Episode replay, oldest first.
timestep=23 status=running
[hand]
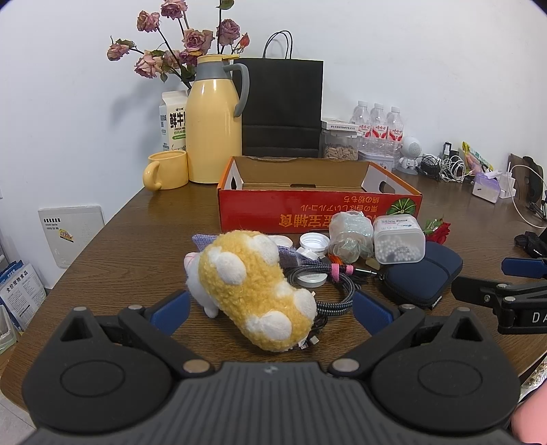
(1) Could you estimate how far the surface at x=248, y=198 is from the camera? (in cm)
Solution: Around 34.9 centimeters
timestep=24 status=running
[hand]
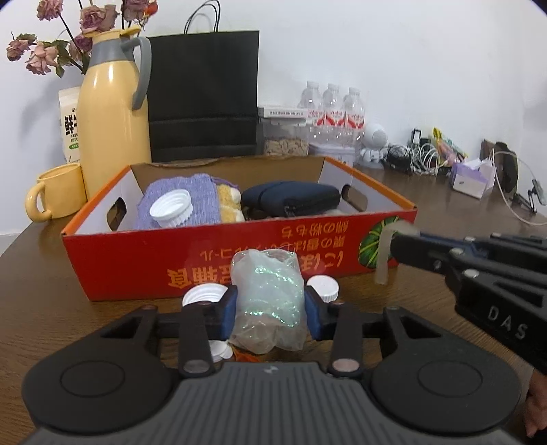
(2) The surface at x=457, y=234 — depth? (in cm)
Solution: Around 33.6 centimeters
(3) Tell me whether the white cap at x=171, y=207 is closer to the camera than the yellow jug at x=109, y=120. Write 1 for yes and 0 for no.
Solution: 1
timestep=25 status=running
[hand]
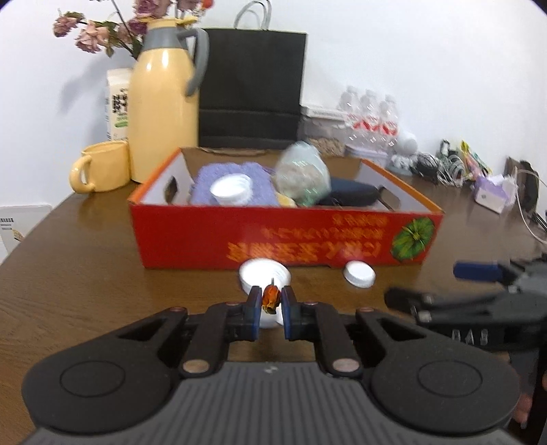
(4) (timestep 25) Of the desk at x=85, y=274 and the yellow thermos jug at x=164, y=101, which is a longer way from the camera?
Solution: The yellow thermos jug
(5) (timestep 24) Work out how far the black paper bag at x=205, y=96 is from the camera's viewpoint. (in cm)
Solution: Around 47.1 centimeters
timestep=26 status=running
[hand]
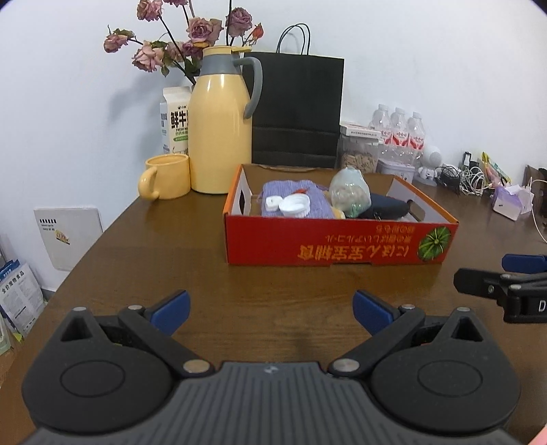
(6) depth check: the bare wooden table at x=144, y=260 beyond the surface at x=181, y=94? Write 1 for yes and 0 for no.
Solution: 0
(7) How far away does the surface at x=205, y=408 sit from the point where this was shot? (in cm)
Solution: Around 4.3 centimeters
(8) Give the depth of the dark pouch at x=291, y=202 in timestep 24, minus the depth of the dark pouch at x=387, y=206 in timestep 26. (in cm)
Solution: -9.4 centimeters
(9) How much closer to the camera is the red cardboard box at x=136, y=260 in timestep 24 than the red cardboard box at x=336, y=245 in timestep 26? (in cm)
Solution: 12.6 centimeters
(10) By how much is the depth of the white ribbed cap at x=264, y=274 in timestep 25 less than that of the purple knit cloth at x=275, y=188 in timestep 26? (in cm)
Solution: 19.0 centimeters
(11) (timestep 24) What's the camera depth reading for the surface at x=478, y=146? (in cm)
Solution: Around 83.6 centimeters
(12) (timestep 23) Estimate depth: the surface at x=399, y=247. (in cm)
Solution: Around 27.3 centimeters
